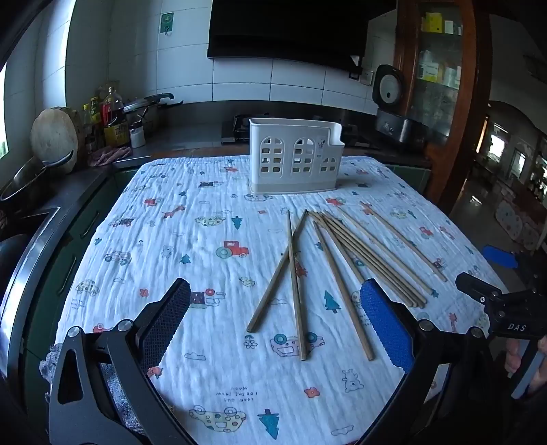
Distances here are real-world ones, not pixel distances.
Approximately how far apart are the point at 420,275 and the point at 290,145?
1.056 feet

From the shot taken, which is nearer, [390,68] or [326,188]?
[326,188]

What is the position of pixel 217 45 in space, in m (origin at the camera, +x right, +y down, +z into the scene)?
(-0.301, -0.905, 0.775)

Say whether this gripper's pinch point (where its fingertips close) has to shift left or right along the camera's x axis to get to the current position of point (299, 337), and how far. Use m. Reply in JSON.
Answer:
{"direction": "right", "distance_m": 0.025}

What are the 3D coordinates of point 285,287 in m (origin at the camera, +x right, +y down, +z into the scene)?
(0.012, 0.082, 0.251)

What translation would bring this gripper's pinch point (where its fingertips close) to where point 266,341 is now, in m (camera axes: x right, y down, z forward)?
(-0.010, 0.090, 0.062)

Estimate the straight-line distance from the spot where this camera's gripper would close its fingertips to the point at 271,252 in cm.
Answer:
16.8

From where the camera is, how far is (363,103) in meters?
1.191

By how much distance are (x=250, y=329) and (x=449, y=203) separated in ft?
4.633

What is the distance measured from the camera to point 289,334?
0.201 m

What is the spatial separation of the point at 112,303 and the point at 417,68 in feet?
5.702

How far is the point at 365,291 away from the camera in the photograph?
105 millimetres

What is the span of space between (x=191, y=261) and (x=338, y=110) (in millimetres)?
1294

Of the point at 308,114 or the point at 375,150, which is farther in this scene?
the point at 308,114

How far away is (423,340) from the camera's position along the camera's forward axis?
0.054 m

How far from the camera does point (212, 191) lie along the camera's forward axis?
1.395ft

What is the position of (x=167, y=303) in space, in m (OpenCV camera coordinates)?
(-0.049, 0.037, 0.082)

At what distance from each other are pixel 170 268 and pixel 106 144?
82.9 cm

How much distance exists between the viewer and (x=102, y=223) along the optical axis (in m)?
0.309

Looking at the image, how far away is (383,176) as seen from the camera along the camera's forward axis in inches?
22.70

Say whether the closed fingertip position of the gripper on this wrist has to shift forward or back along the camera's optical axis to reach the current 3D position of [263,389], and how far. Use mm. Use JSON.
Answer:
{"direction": "forward", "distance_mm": 20}

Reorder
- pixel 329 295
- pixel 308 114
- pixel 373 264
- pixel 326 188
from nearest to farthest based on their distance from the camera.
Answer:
pixel 329 295 < pixel 373 264 < pixel 326 188 < pixel 308 114

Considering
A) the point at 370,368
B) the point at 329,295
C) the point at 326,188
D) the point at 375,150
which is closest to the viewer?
the point at 370,368

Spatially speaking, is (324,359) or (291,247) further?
(291,247)

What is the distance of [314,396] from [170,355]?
14.8cm

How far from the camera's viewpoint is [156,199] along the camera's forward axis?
0.391 meters

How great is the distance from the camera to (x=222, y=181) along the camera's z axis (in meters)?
0.464
